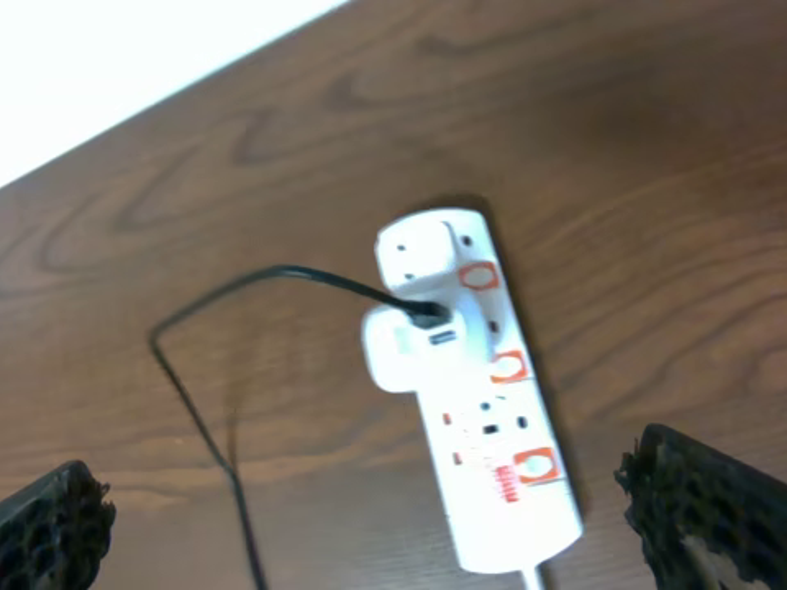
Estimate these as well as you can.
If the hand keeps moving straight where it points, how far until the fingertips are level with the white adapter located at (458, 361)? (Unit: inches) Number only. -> 6.4
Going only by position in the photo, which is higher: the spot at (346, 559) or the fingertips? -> the fingertips
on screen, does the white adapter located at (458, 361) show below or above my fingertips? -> above
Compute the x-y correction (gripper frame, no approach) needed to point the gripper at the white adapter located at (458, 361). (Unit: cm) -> right by 5.7 / down by 7.5
